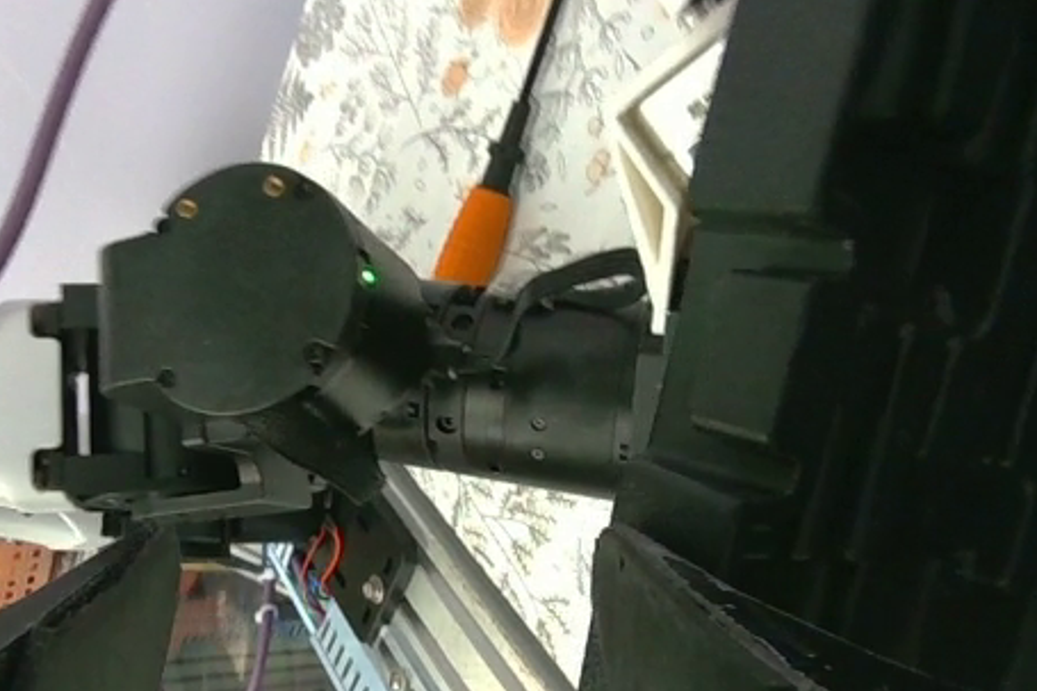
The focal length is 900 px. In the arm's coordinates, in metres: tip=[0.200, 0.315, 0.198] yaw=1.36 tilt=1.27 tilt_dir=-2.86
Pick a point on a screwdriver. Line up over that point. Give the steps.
Screwdriver: pixel (475, 245)
Going straight down, the gripper lands at: (956, 539)
Offset right in the picture ~ -0.191 m
Offset up in the picture ~ 0.138 m
Picture right, in the arm's axes = (cos(yaw), sin(yaw)) = (cos(1.36), sin(1.36)) = (0.209, 0.978)
Picture up, in the arm's axes = (-sin(yaw), cos(yaw)) = (-0.978, 0.209)
Move = offset right * picture right + offset up * picture up = -0.191 * (0.209, 0.978) + 0.138 * (-0.978, 0.209) = (-0.175, -0.158) m
Target = tip + move = (0.200, 0.315) + (-0.175, -0.158) = (0.025, 0.157) m
Distance to move = sqrt((-0.175)**2 + (-0.158)**2) = 0.236 m
Already lined up (within 0.02 m)? 0.236 >= 0.02, so no
